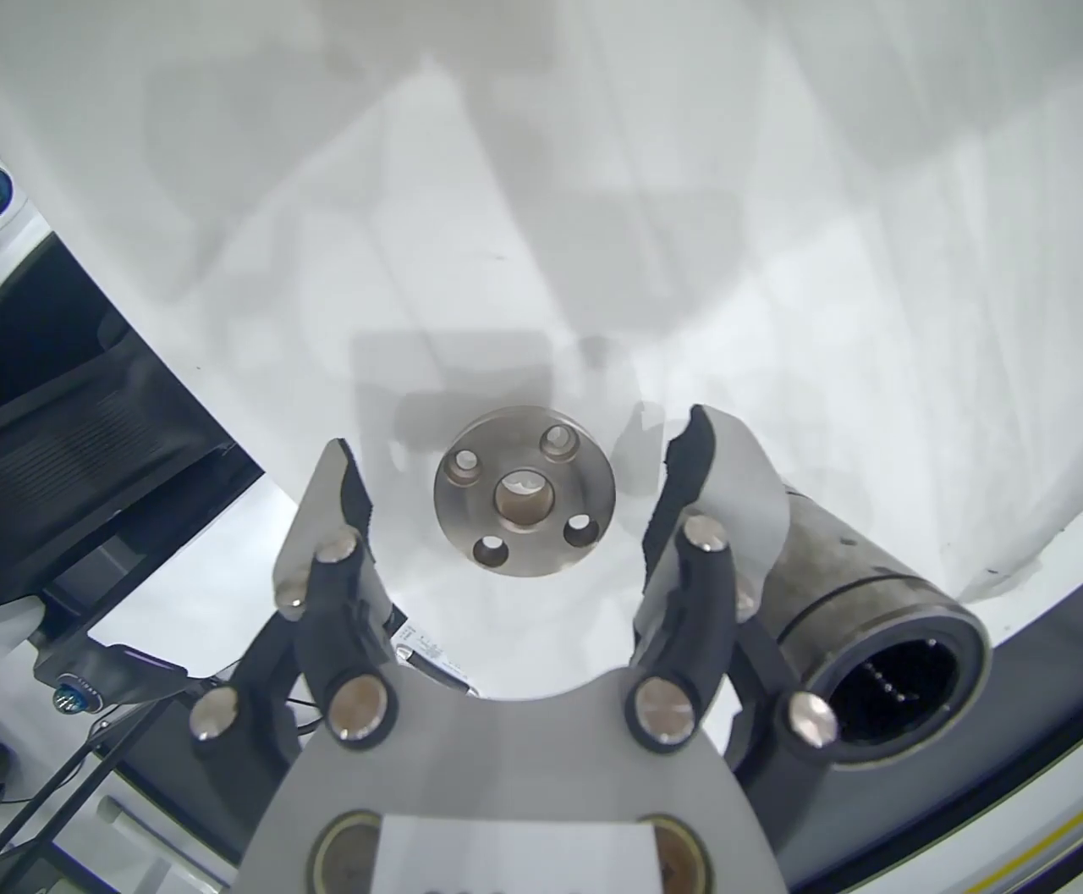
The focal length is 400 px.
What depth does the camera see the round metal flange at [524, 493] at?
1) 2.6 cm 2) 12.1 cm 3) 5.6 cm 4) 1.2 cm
2
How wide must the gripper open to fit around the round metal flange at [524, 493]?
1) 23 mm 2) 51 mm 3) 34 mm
2
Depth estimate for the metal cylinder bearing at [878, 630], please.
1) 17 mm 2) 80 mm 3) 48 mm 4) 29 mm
2
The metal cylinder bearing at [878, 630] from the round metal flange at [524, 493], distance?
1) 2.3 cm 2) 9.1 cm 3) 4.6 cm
2
